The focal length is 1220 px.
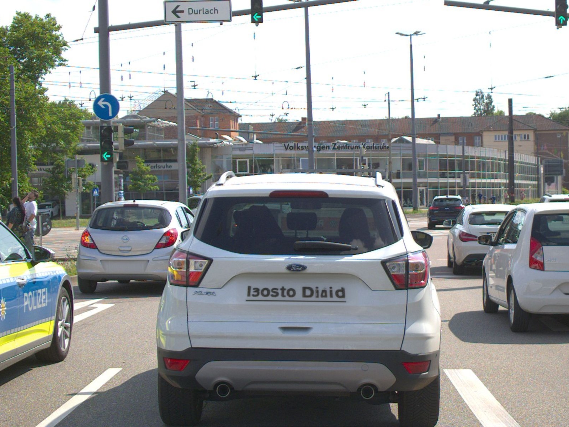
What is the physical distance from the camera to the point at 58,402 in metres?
9.01

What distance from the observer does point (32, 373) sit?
10.4m

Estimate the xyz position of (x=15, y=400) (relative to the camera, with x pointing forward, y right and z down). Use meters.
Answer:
(9.20, -2.03, 1.39)

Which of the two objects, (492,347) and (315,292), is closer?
(315,292)

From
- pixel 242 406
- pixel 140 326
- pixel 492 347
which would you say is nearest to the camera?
pixel 242 406

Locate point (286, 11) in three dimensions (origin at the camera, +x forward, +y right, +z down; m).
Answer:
(27.26, 0.04, -4.49)

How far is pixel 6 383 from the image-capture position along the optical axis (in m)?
9.92

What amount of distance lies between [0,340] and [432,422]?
10.6 feet

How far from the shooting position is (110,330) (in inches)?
544

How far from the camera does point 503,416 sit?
856 centimetres

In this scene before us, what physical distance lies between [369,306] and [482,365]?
439 cm

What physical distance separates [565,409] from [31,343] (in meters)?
4.20

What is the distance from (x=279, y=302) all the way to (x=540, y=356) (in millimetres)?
5442

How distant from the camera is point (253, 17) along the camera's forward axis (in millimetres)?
27224

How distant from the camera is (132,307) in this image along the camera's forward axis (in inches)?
661

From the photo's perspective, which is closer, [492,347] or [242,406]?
[242,406]

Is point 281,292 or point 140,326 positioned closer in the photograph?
point 281,292

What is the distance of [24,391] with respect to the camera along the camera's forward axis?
9.56 m

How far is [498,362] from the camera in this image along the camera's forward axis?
11.3m

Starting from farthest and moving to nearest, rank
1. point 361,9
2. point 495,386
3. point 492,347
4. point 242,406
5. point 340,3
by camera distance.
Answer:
point 361,9
point 340,3
point 492,347
point 495,386
point 242,406

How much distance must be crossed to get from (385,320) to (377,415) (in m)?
1.49

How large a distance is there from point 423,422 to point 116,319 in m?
8.26

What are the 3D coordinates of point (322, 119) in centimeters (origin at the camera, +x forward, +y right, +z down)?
(7567, 233, -583)
